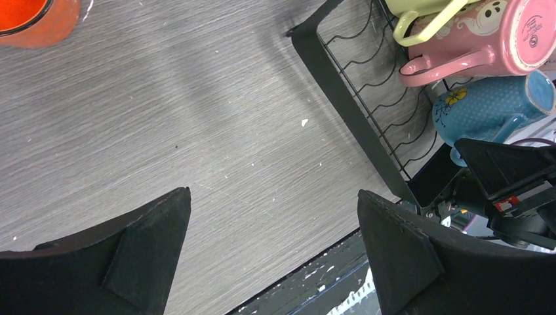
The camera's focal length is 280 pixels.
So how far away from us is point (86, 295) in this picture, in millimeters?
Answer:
69 mm
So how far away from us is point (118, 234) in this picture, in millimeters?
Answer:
83 mm
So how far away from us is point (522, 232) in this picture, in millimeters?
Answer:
381 mm
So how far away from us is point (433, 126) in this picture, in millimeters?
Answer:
415 mm
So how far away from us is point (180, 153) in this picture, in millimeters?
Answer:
303 mm
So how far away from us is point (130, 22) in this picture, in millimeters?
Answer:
257 mm
